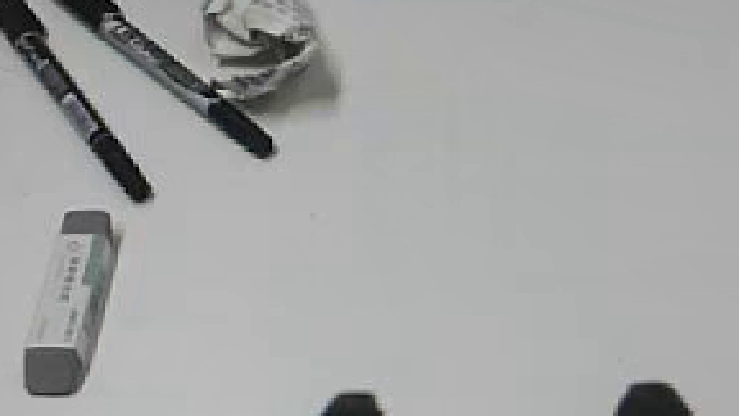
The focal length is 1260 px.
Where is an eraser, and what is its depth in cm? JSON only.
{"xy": [67, 319], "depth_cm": 37.7}
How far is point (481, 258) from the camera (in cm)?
40.3
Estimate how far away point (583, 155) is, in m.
0.429
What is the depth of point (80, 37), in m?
0.465
